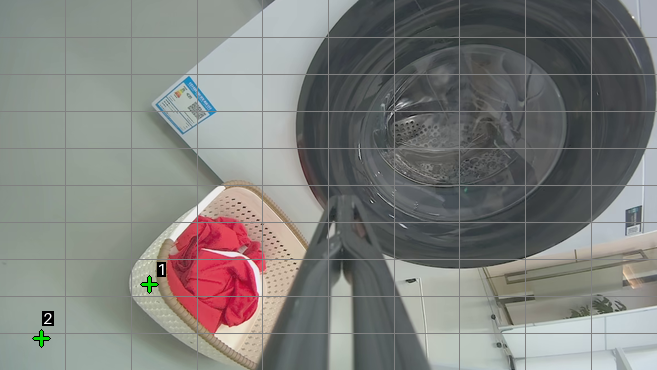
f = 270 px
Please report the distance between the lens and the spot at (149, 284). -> 14.8 in.
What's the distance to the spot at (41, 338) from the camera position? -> 12.7 in.
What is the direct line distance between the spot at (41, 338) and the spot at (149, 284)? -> 5.3 in.
